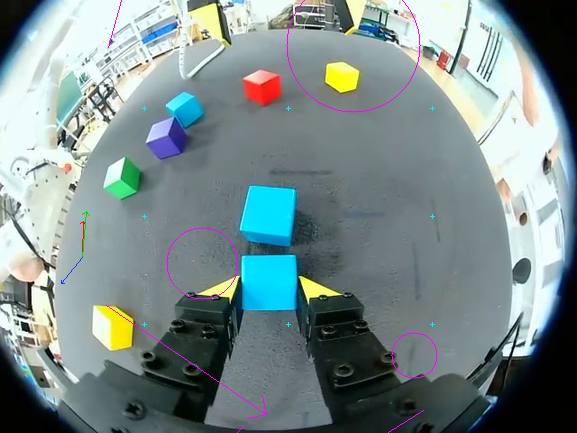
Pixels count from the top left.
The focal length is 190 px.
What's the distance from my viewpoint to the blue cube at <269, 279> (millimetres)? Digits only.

96

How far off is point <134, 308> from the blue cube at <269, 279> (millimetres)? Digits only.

133

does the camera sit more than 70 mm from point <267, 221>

Yes

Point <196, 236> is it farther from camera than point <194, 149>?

No

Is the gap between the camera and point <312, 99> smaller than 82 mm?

No

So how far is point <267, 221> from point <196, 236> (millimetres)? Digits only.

67

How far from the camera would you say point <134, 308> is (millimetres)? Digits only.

117

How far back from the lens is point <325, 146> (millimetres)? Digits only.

163

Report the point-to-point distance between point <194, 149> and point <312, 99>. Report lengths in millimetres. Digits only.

143

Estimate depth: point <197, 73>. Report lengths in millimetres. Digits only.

258

